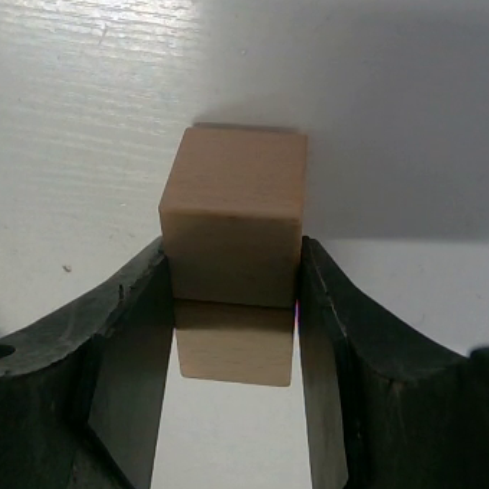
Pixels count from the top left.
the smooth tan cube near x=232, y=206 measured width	3 centimetres.
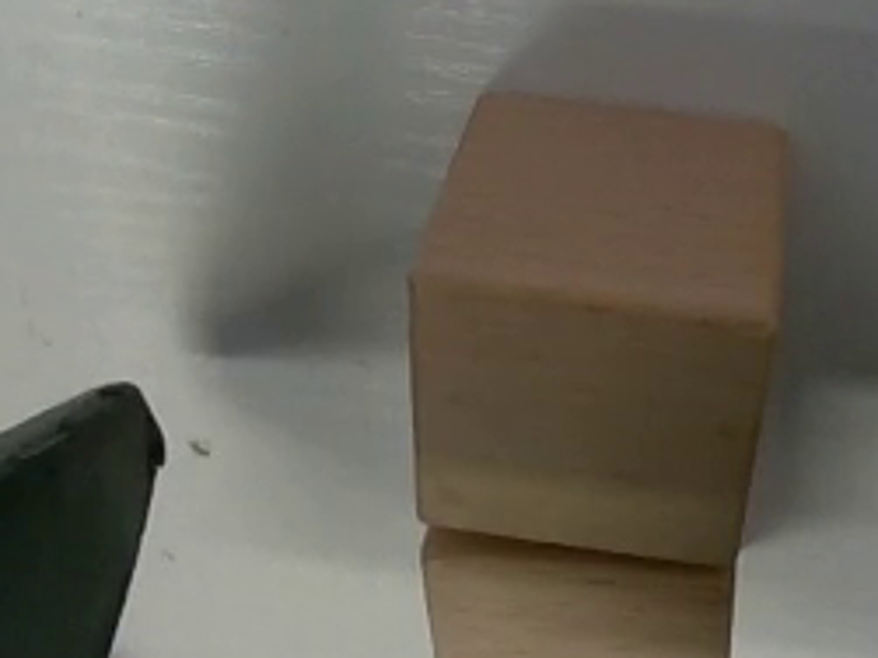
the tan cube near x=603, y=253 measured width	3 centimetres.
